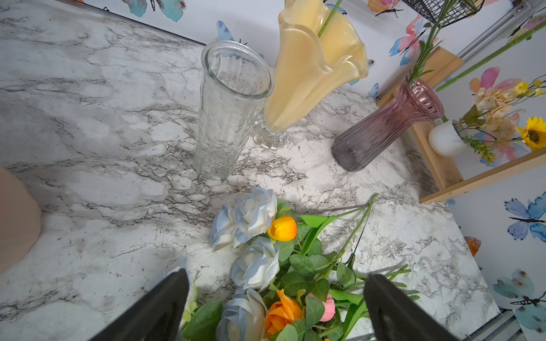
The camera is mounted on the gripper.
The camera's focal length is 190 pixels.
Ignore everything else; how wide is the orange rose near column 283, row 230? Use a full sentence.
Edge to edge, the orange rose near column 283, row 230 spans 3.6 cm.
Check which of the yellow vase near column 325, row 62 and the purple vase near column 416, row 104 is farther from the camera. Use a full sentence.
In this photo, of the yellow vase near column 325, row 62 and the purple vase near column 416, row 104, the more distant one is the purple vase.
